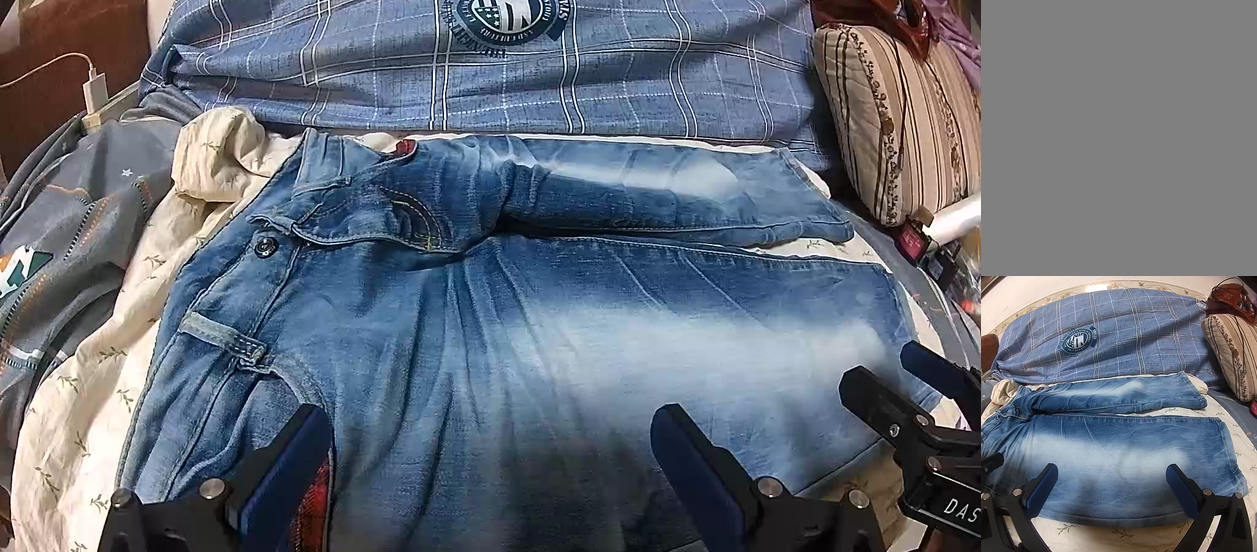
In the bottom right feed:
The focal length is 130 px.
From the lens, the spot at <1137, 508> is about 11.3 centimeters away.
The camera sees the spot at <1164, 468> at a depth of 15.0 centimeters.
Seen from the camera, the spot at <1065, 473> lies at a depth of 15.4 centimeters.
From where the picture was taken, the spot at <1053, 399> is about 25.1 centimeters away.
